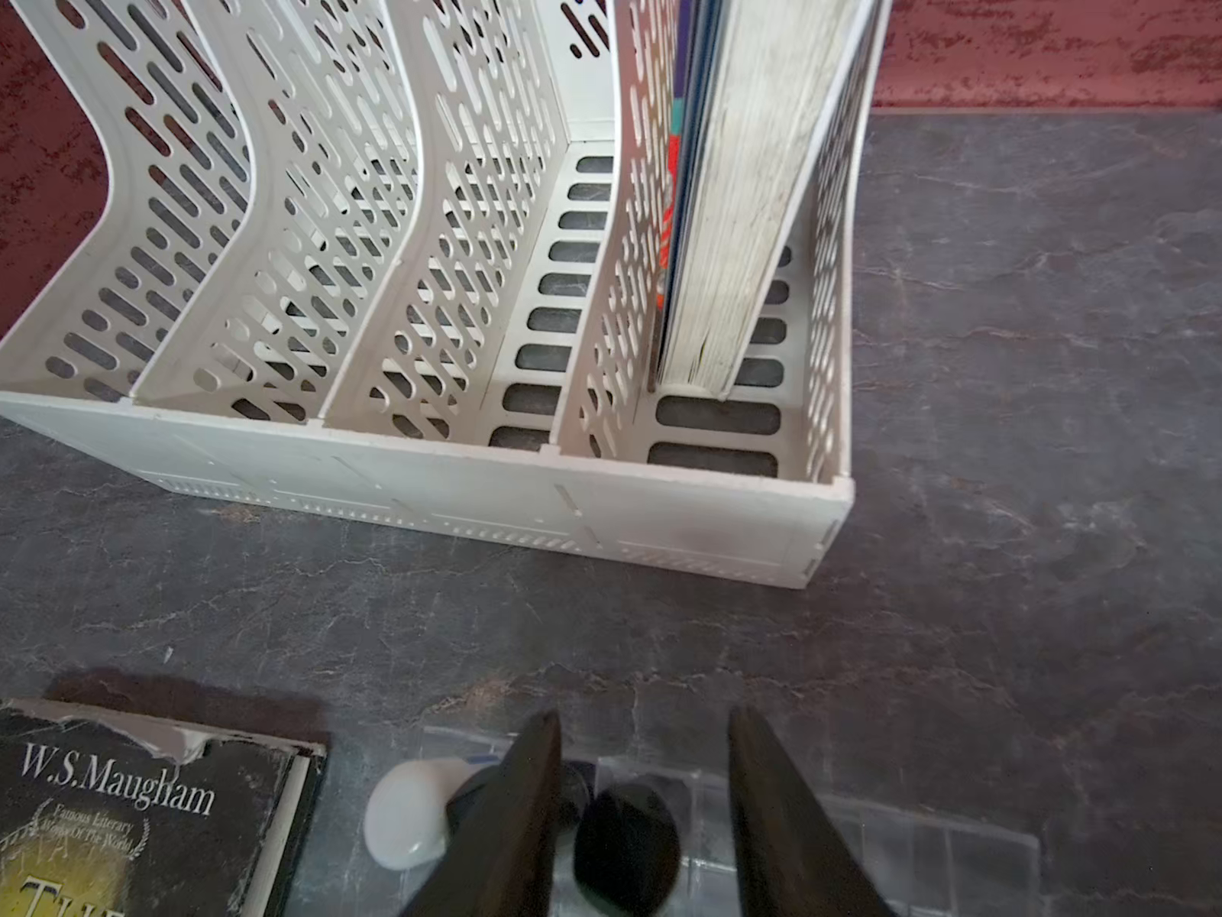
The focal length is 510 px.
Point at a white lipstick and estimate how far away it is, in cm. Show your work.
Pixel: (407, 814)
Edges: (382, 777), (446, 816)
Size in pixels = √((446 - 382)² + (816 - 777)²) = 75 px
Real size ≈ 1.7 cm
Distance from the camera = focal length · real size / size in pixels = 510 · 1.7 / 75 = 11.6 cm
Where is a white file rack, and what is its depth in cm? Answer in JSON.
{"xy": [467, 493], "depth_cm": 17.8}
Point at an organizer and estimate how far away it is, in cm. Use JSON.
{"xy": [945, 841], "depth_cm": 16.7}
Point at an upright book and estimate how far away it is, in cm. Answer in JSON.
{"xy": [745, 199], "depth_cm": 15.2}
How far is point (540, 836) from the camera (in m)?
0.080
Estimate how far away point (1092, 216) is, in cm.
26.2
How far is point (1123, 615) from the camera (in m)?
0.186
